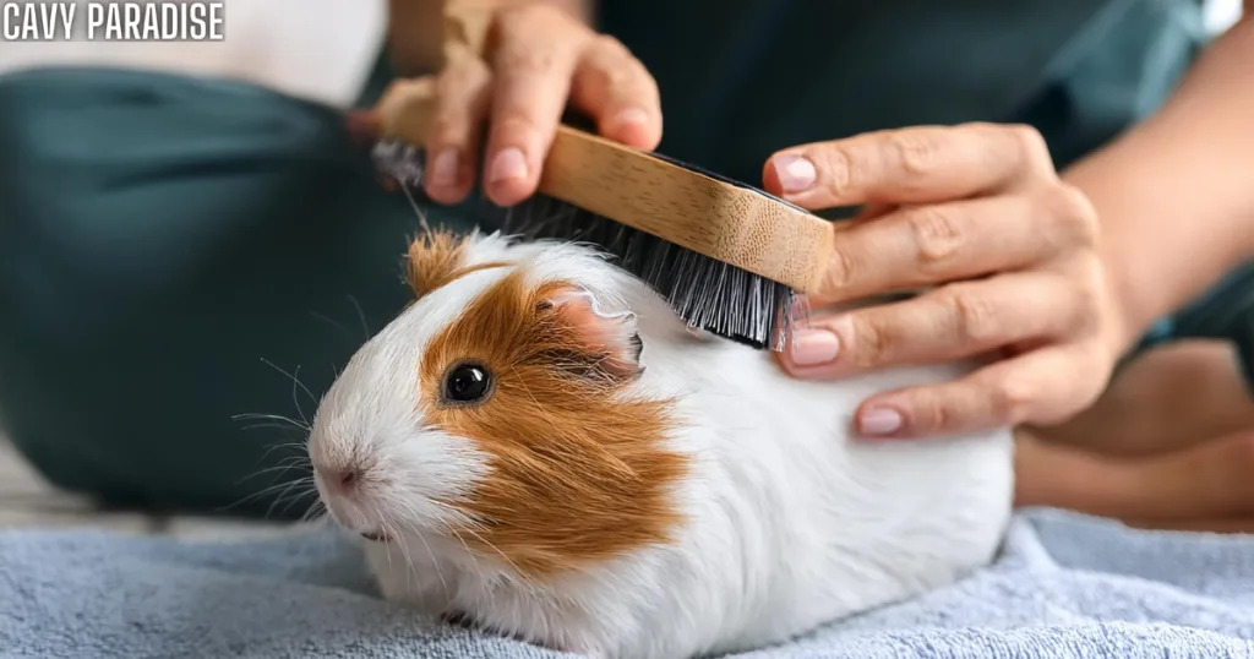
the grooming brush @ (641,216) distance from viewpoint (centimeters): 39.9
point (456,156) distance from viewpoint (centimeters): 47.9
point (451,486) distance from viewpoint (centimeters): 37.9
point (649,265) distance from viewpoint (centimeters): 40.7
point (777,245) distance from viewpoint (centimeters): 38.4
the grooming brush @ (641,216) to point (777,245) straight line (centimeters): 4.0
